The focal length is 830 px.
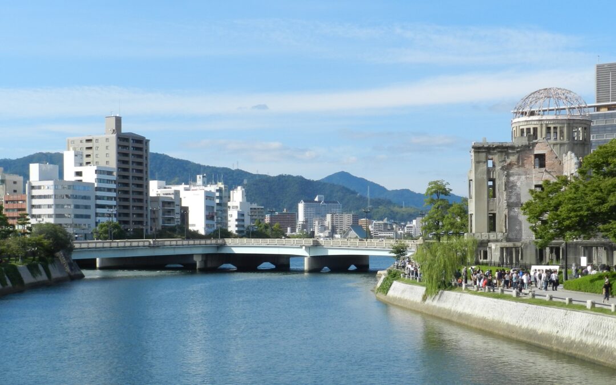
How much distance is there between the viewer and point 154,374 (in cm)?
4944

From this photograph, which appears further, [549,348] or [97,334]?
[97,334]

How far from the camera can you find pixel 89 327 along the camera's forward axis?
227ft

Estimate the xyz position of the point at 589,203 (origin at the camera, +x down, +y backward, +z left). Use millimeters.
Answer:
(829, -60656, -20453)

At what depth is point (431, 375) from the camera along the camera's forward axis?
48156 mm

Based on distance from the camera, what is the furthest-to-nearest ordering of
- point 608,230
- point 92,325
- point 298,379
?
point 92,325 > point 608,230 > point 298,379

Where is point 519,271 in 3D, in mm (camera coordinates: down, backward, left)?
(6957, -73250, -18594)

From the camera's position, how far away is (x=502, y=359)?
166 feet

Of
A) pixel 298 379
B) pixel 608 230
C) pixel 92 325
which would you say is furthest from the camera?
pixel 92 325

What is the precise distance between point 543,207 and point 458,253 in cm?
1025

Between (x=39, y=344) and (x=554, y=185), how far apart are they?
140 ft

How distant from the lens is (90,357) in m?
55.1

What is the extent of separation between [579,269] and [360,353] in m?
29.3

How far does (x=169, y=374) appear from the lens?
4931 cm

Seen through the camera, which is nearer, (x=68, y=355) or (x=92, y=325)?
(x=68, y=355)

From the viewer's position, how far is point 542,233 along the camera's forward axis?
6712 centimetres

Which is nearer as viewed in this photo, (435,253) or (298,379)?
(298,379)

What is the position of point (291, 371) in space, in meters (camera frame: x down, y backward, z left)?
(10.61, -49.59, 1.00)

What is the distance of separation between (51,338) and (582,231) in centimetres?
4090

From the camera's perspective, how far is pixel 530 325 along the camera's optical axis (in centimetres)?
5472

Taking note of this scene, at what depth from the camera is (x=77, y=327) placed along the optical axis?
68.6 m

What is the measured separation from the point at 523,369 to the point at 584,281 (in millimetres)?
16241

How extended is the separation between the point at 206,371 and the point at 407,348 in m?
14.3
